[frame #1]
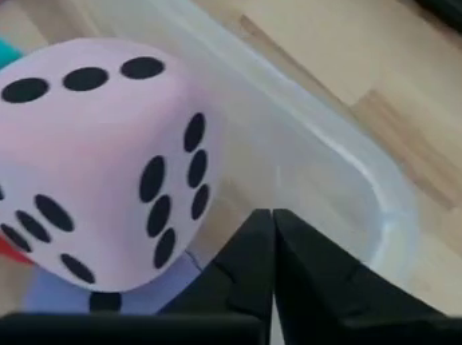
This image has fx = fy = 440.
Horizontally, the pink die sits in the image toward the left.
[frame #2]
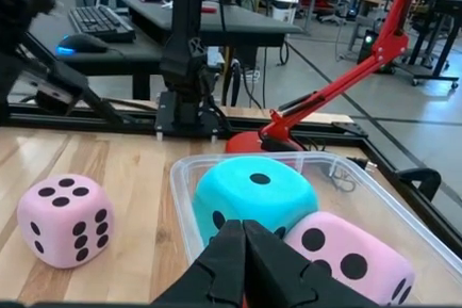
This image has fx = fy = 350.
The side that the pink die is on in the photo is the left.
